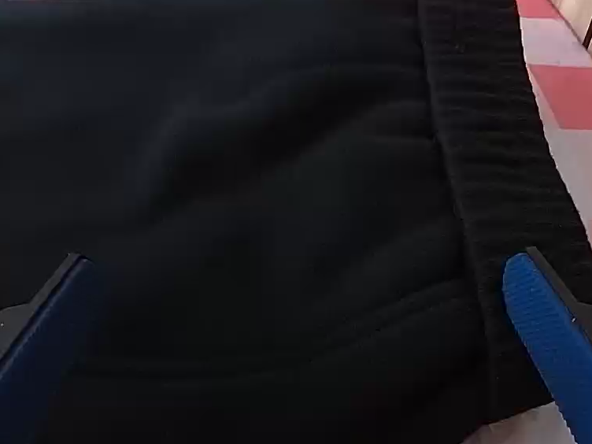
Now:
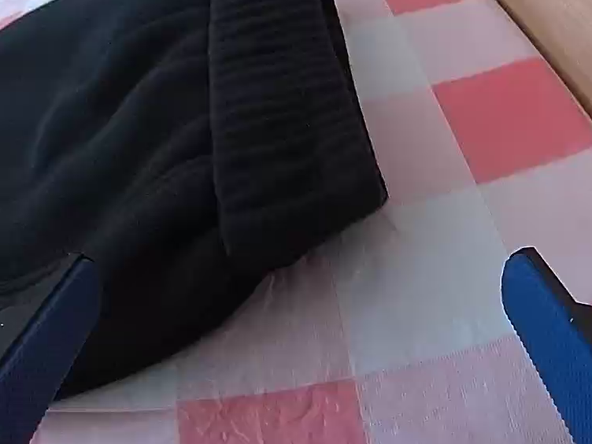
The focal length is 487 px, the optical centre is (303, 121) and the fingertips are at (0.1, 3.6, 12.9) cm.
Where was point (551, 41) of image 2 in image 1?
out of view
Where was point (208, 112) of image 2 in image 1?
[457, 226]
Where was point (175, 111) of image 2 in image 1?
[391, 207]
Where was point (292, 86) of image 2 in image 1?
[542, 219]
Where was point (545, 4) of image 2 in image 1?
out of view
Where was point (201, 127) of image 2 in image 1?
[444, 244]
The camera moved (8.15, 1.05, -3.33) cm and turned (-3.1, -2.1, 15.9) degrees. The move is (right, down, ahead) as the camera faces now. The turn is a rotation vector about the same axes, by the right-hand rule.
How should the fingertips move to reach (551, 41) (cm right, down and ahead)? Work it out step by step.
In image 1: out of view, so can't triangulate
Depth ≈ 19.5 cm
Right of the camera ≈ 11.1 cm
Down from the camera ≈ -3.6 cm
Offset = (right, down, depth) - fingertips = (11.1, -3.6, 19.5) - (0.1, 3.6, 12.9) = (11.0, -7.2, 6.6) cm
Would closing now pinch that exact spot? no
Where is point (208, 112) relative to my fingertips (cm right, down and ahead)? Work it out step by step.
In image 1: (457, 226)
Lens distortion: small
Without the rotation = (457, 226) rotated by (3.1, 2.1, -15.9) degrees = (495, 152)
Disparity in x = 495 - 208 = 287 px
Pixels from centre = 495 - 303 = 192 px
Depth = (focal length * move right - pixels from centre * move ahead) / disparity = (487 * 8.15 - 192 * (-3.33)) / 287 = (3969.05 - (-639.36)) / 287 = 4608.41 / 287 = 16.1 cm
Right of the camera = (x - centre x) * depth / focal length = (208 - 303) * 16.1 / 487 = -3.1 cm
Down from the camera = (y - centre y) * depth / focal length = (112 - 121) * 16.1 / 487 = -0.3 cm
Offset = (right, down, depth) - fingertips = (-3.1, -0.3, 16.1) - (0.1, 3.6, 12.9) = (-3.2, -3.9, 3.2) cm
Would closing now pinch that exact spot? no
